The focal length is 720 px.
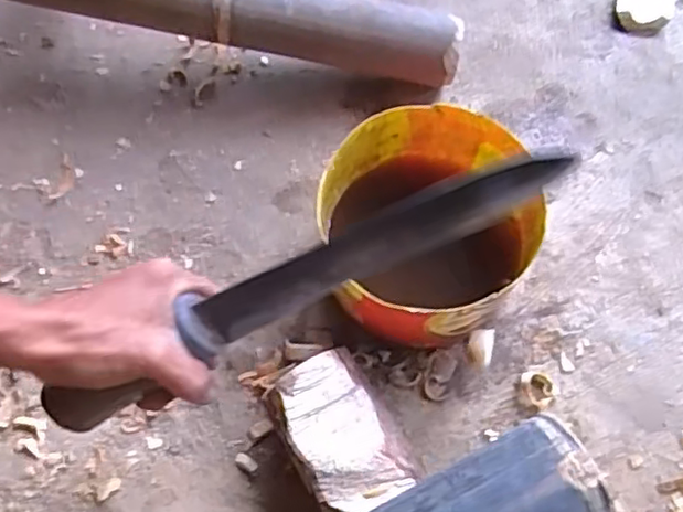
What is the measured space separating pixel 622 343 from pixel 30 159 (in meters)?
0.484

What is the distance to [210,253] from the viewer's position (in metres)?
0.566

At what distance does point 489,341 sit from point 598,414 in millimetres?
99

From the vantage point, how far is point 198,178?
1.936ft

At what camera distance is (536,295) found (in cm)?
54.8

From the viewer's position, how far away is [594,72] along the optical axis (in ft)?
2.024

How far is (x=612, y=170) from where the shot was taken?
586mm

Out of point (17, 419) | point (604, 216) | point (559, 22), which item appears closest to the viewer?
point (17, 419)

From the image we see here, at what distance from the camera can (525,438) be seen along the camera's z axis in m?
0.398

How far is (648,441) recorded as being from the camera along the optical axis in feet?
1.657

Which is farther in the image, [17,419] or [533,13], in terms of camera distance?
[533,13]

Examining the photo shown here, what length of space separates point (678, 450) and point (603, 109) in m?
0.284

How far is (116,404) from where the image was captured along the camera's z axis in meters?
0.429

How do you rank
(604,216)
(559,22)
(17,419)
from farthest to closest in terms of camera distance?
(559,22) → (604,216) → (17,419)

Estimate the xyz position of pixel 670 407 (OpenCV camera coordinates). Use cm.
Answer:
(23.9, 11.0, 51.3)

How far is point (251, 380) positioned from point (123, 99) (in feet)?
0.867

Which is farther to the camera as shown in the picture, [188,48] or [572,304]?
[188,48]

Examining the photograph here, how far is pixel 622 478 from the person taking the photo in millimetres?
496

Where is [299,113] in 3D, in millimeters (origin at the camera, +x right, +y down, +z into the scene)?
(-35, -119, 608)

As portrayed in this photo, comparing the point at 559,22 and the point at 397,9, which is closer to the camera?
the point at 397,9

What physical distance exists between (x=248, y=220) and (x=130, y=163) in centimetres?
10.8

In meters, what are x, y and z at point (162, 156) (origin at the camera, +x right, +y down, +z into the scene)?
(-0.144, -0.081, 0.596)

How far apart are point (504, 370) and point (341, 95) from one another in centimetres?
26.2
